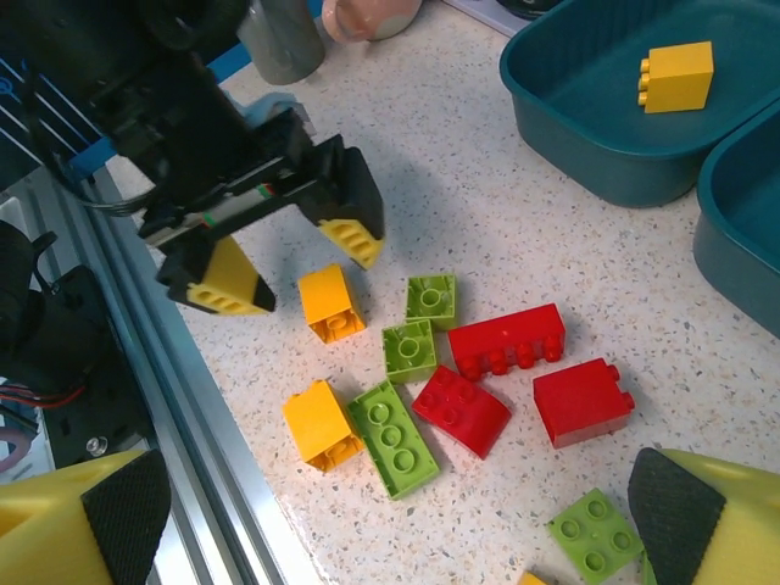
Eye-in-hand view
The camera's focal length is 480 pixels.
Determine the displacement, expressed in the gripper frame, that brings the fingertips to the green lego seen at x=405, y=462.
right 6mm / down 132mm / forward 134mm
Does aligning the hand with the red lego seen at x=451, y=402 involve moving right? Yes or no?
yes
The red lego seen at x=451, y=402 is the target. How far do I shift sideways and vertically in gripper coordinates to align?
right 32mm / down 101mm
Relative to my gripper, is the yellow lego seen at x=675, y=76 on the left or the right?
right
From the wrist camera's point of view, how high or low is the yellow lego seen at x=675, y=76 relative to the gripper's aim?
up 65mm
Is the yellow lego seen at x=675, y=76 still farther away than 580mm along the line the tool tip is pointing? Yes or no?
no
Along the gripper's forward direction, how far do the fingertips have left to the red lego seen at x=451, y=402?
approx. 148mm
